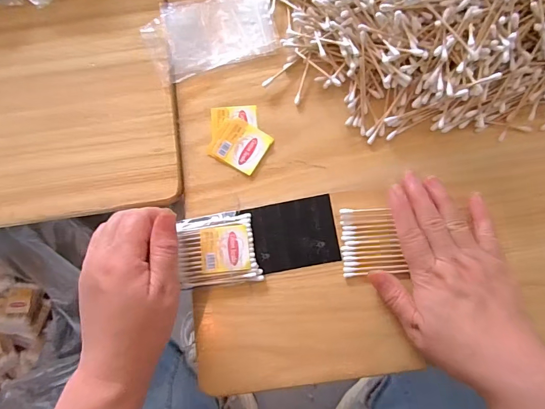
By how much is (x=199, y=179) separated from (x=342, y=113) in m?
0.148

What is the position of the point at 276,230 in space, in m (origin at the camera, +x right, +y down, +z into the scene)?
(0.004, 0.023, 0.342)

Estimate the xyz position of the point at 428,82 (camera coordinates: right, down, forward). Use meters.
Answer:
(0.135, -0.105, 0.318)

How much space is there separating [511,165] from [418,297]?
0.511ft

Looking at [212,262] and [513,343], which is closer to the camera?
[513,343]

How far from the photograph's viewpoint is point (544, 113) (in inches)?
13.57

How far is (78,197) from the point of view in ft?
1.163

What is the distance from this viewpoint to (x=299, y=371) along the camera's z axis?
319 mm

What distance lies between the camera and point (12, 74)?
370mm

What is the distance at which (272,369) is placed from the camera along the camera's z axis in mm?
321

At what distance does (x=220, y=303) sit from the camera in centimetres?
33.0

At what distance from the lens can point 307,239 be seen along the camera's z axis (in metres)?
0.339

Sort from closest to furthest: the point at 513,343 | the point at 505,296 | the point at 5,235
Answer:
the point at 513,343, the point at 505,296, the point at 5,235

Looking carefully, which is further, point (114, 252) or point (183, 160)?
point (183, 160)

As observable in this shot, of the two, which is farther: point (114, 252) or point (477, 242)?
point (477, 242)

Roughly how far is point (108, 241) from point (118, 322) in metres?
0.059

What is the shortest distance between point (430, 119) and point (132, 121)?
28.0 centimetres

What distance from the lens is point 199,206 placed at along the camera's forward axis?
1.139ft

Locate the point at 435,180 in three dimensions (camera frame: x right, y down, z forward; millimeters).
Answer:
(144, -22, 329)

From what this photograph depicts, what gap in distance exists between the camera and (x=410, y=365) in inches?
12.33

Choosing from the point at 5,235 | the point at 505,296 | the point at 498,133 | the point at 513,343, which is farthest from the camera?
the point at 5,235

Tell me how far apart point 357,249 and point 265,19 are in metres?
0.235

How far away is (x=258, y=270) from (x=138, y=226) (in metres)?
0.108
